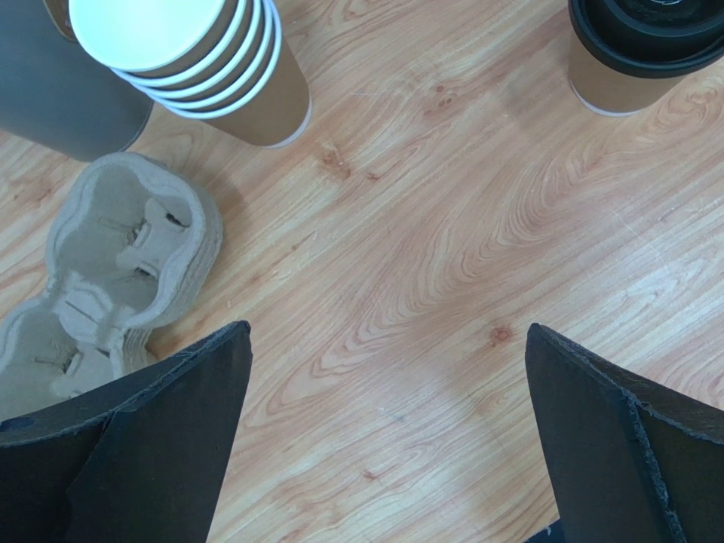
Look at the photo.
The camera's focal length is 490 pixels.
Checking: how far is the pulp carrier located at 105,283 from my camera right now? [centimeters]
Its depth is about 33.4 centimeters.

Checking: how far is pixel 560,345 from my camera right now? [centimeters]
Its depth is about 11.8 centimeters.

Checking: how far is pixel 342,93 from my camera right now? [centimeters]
Its depth is about 36.5 centimeters.

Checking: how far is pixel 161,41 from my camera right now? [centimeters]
Its depth is about 22.6 centimeters.

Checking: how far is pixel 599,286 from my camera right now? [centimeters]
Its depth is about 30.9 centimeters.

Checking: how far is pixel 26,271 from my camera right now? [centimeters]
Its depth is about 42.1 centimeters.

